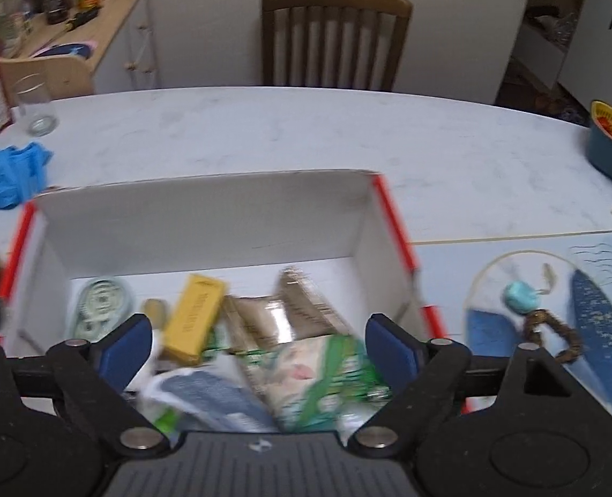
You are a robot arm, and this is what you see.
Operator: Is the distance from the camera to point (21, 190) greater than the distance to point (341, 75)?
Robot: Nope.
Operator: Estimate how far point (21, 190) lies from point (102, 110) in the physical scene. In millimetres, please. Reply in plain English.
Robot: About 201 millimetres.
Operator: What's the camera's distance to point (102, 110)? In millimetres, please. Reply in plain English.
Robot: It's roughly 513 millimetres from the lens.
